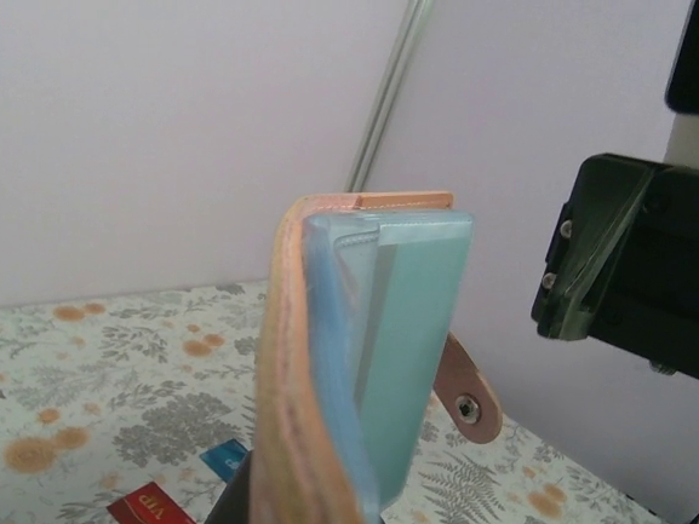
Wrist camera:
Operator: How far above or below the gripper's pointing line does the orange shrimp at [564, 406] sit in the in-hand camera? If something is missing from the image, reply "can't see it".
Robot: can't see it
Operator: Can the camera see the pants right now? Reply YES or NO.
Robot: NO
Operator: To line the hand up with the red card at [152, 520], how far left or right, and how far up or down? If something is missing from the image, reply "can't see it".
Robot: 12.3cm to the left; 30.7cm down
